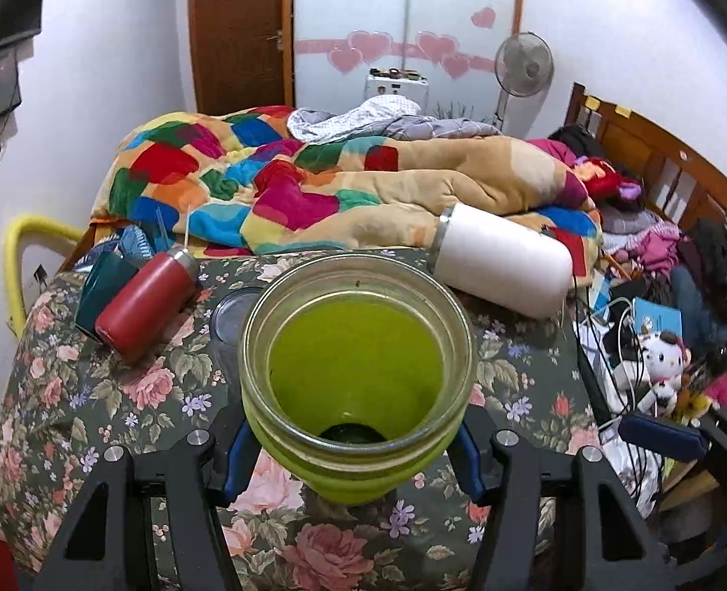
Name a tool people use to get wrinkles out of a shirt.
A clothes iron

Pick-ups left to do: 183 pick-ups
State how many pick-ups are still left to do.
There are 183 pick-ups left to do.

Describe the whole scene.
A table with a dark floral covering stands in a bedroom, with several drink containers on or above it. Behind it is a bed with a colourful quilt, and clothes and other belongings are piled on the right. A door, a fan and pale panels decorated with hearts are in the background.

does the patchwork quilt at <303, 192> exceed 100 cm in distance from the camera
No

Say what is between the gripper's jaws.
The gripper has a green, open-topped glass container between its jaws.

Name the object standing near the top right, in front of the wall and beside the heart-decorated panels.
It is an electric fan.

